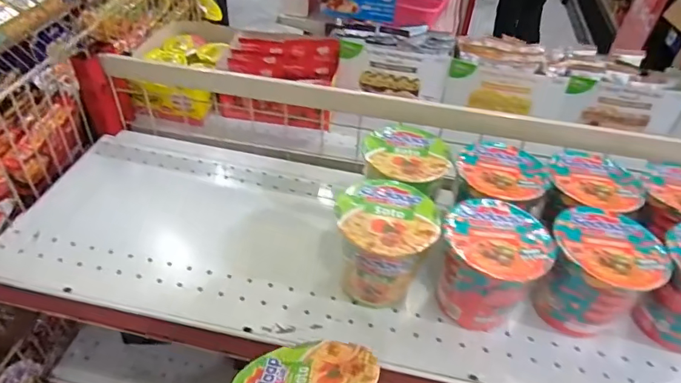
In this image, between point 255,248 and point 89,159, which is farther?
point 89,159

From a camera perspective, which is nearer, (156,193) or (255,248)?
(255,248)

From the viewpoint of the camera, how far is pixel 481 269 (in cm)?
43.3

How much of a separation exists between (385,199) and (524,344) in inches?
8.57

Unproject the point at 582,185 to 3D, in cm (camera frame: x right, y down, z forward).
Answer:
(28.1, -0.7, 53.8)

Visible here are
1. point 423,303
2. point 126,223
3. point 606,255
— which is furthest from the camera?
point 126,223

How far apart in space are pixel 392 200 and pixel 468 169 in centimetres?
11.7

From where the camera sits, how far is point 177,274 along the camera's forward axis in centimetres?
54.0

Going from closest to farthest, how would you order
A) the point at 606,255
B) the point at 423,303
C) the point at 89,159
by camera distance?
the point at 606,255 → the point at 423,303 → the point at 89,159

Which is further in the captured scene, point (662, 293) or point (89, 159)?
point (89, 159)

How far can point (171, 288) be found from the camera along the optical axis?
52.8 centimetres

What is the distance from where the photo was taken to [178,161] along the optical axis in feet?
2.252

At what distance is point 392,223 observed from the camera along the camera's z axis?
0.465 m

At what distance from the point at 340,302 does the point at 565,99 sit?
1.580 ft

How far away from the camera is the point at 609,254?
46.0cm

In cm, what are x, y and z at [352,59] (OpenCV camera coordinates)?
(2.0, -22.3, 78.3)

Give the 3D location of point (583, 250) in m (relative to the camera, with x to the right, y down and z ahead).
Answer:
(0.241, 0.059, 0.460)

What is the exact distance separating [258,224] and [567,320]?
0.374 meters

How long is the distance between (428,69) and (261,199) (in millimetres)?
343

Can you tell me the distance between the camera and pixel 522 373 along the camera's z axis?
18.79 inches

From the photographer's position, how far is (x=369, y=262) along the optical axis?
46.8cm

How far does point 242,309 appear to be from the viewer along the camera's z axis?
0.513m

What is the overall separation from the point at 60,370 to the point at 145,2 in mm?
695
